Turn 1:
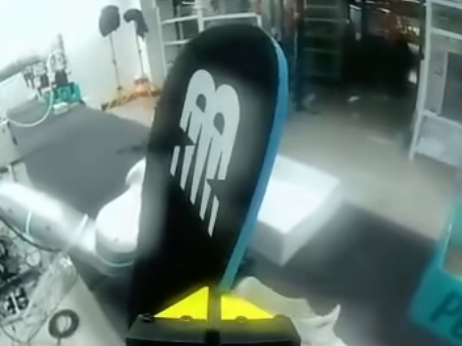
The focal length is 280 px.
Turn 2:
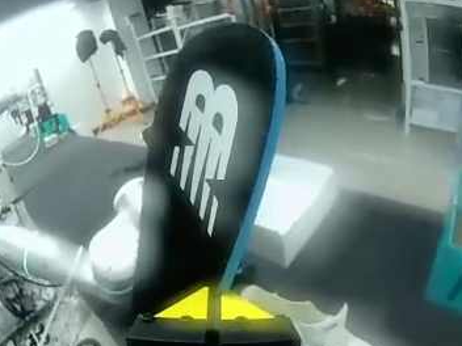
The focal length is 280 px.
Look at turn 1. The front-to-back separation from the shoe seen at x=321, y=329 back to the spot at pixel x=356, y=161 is 7.2 ft.
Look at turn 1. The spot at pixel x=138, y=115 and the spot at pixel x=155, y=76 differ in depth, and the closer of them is the spot at pixel x=138, y=115.
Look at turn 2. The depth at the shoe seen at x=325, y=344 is 1.1 ft.
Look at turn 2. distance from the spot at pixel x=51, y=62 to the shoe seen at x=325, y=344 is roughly 15.7 ft
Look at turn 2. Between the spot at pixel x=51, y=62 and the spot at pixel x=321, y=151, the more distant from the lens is the spot at pixel x=51, y=62.
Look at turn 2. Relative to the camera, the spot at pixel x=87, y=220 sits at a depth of 3.0 ft.
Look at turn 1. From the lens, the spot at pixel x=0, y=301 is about 3.9 ft away.
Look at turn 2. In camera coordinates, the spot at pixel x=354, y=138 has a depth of 8.7 ft.
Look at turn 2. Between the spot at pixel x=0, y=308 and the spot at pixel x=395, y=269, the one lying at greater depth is the spot at pixel x=0, y=308.
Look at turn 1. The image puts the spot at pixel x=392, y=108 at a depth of 12.2 ft.
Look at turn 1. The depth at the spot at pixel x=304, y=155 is 8.9 ft.
